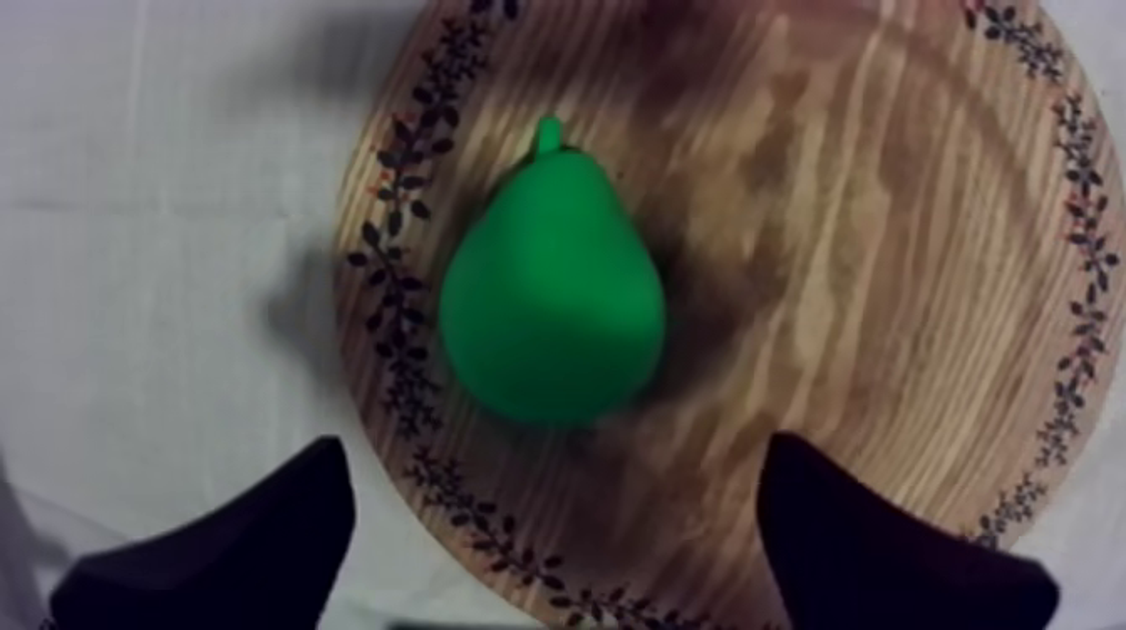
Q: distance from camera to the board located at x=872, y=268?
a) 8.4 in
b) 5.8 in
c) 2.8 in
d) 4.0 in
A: a) 8.4 in
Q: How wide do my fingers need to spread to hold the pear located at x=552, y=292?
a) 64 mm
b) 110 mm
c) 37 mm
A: a) 64 mm
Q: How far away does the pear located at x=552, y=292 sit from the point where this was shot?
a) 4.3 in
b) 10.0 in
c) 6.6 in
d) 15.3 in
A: c) 6.6 in
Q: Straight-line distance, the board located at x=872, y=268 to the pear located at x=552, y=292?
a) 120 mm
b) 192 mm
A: a) 120 mm
